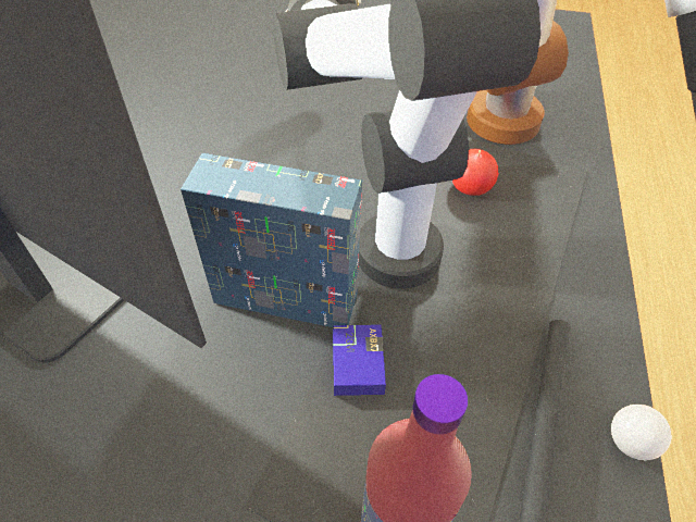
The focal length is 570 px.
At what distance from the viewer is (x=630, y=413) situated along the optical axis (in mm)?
595

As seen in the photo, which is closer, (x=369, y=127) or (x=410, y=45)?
(x=410, y=45)

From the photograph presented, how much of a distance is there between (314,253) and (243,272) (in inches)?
4.18

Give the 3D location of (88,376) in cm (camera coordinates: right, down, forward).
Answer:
(-30.4, 13.6, 66.7)

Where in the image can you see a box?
(358, 360)

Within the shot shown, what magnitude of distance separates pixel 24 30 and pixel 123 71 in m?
0.789

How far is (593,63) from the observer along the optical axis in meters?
1.103

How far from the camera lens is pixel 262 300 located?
0.700m

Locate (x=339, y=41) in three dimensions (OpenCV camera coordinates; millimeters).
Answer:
(-8, -222, 576)

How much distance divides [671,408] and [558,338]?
1.240 metres

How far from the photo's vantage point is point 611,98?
261.1 cm

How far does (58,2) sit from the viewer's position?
0.300 meters

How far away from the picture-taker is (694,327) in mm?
1828

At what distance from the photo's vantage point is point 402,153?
592mm

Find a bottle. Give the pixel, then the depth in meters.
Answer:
(420, 460), 0.367 meters

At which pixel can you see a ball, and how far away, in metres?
(641, 432), 0.580 metres

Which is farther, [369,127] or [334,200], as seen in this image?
[369,127]

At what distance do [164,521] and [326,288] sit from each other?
0.951 feet

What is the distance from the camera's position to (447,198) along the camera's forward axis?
2.819 feet
